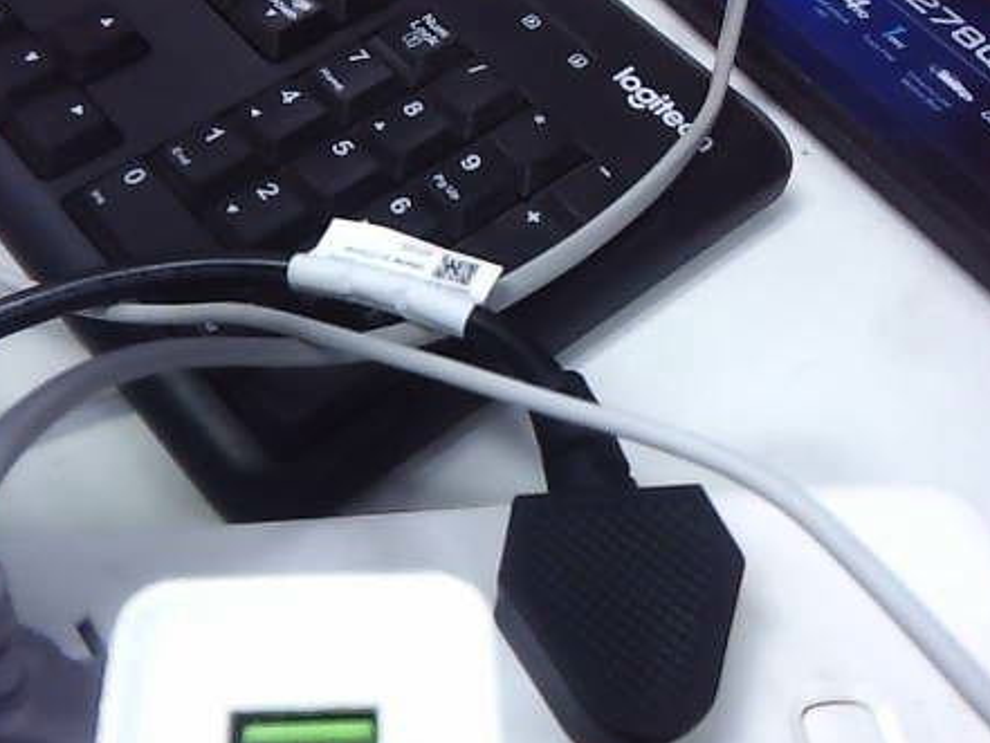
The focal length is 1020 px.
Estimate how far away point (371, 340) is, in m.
0.17
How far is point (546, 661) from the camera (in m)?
0.14
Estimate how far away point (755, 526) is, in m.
0.17
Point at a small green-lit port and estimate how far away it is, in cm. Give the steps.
Pixel: (299, 739)
Edges: (229, 740), (377, 736)
Apparent size = √((377 - 229)² + (740 - 736)²) = 148 px
Physical size ≈ 1.2 cm
Distance = focal length · physical size / apparent size = 1020 · 1.2 / 148 = 8.3 cm
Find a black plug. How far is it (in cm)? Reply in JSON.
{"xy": [620, 609], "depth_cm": 13.9}
